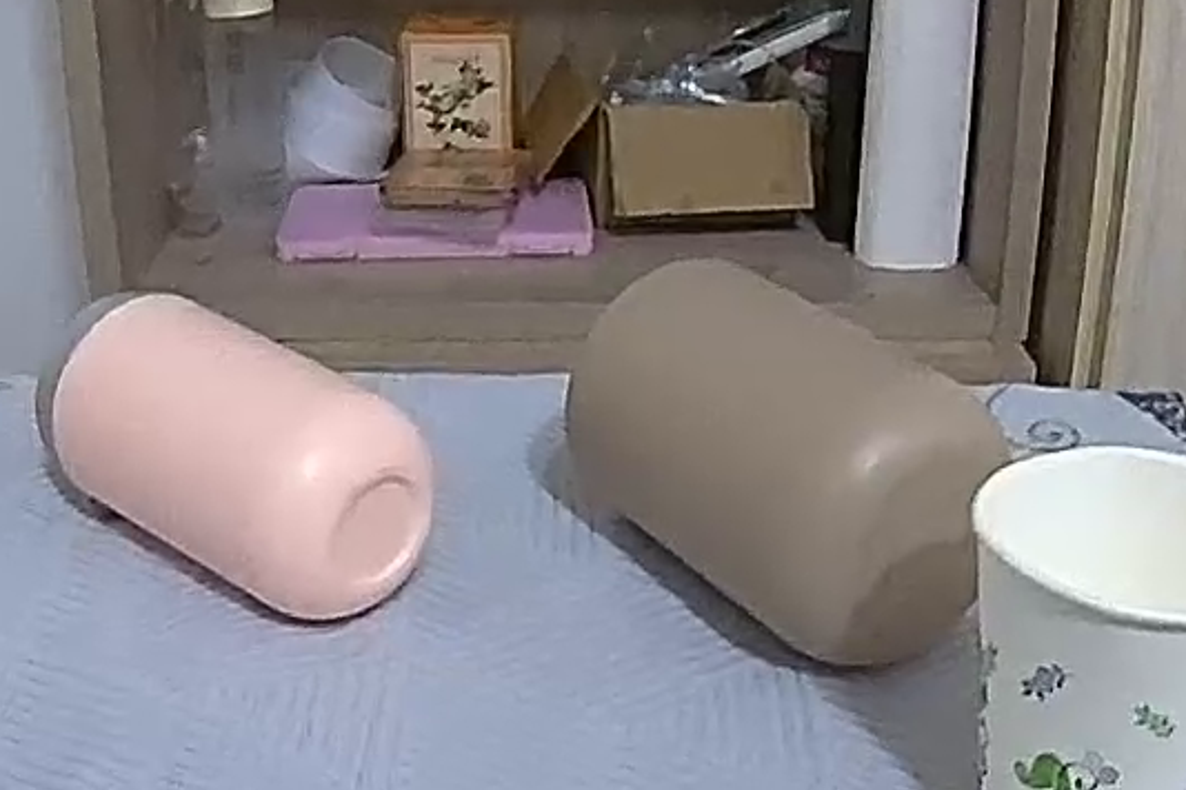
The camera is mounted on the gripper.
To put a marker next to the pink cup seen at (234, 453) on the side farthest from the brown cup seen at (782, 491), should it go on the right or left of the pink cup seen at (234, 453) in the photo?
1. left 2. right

1

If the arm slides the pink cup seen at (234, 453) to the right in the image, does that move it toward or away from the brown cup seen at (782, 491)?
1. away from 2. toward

2

